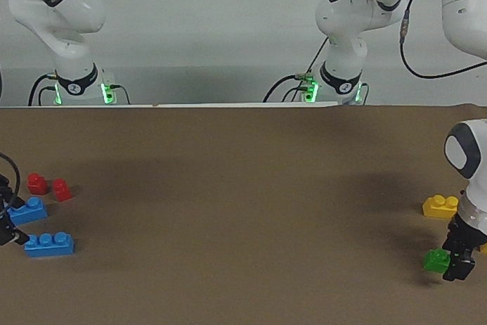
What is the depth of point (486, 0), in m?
0.73
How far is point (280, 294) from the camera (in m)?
0.92
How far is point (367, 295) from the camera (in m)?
0.92
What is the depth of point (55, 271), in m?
0.94
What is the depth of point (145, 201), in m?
1.05
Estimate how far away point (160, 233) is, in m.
1.00
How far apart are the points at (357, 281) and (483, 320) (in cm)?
26.2
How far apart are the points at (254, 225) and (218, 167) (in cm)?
19.5
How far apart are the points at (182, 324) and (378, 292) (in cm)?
42.3
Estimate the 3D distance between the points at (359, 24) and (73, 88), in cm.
82.9
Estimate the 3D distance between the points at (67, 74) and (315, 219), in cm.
81.0
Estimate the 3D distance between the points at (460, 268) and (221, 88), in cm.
141.0
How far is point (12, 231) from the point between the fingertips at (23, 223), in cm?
7.3
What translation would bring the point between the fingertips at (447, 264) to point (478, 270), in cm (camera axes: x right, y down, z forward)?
7.6, 1.6, 1.3
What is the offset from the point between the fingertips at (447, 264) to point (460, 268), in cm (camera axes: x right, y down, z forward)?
-3.1, -0.9, -10.2
